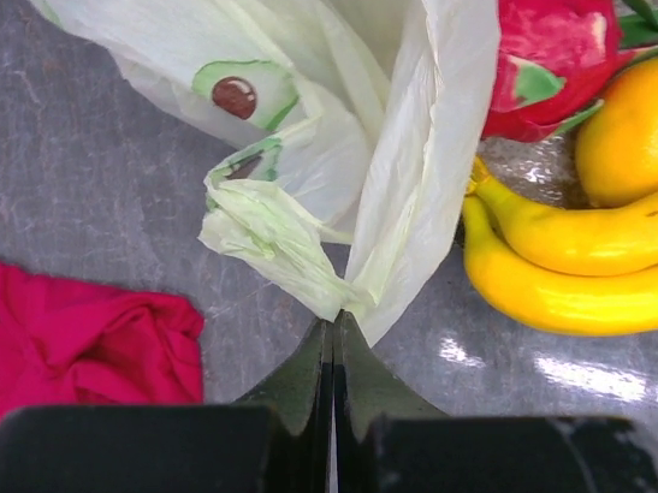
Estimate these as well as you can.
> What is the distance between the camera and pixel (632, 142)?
245 millimetres.
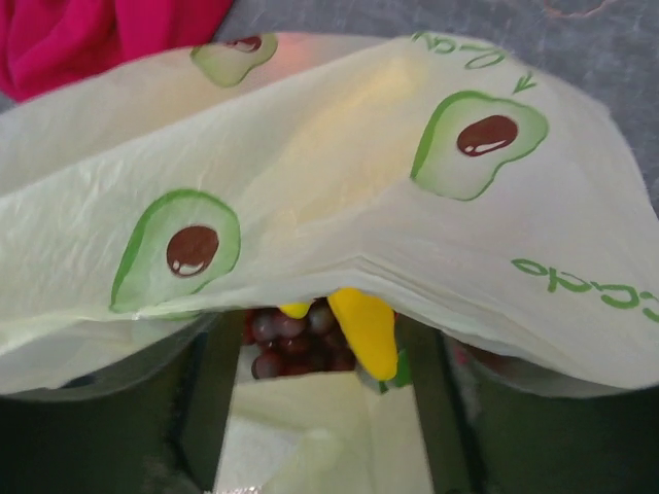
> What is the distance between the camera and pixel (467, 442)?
83 millimetres.
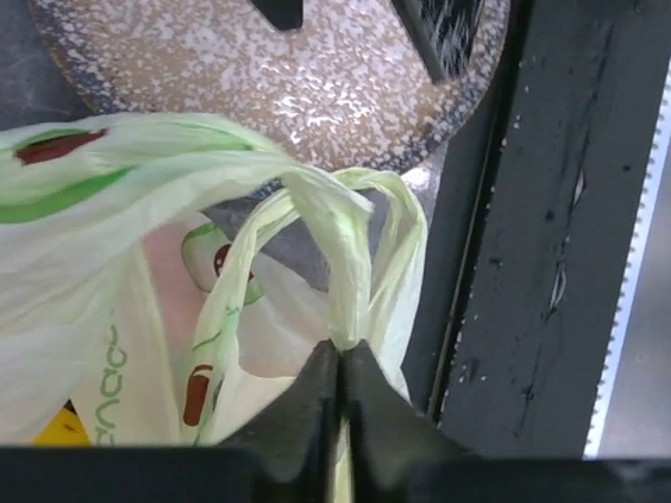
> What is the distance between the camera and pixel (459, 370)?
362 millimetres.
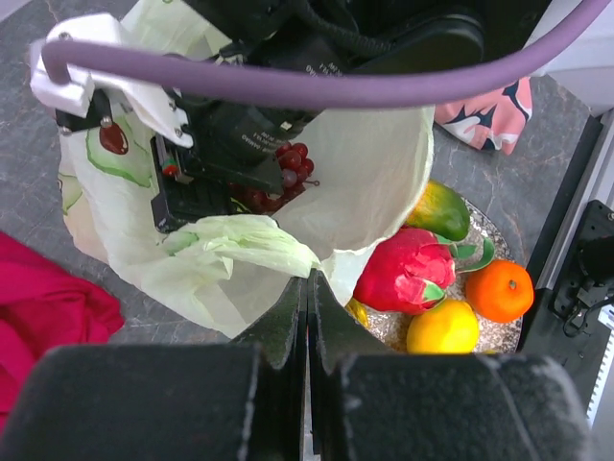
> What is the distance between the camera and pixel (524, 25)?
148 millimetres.
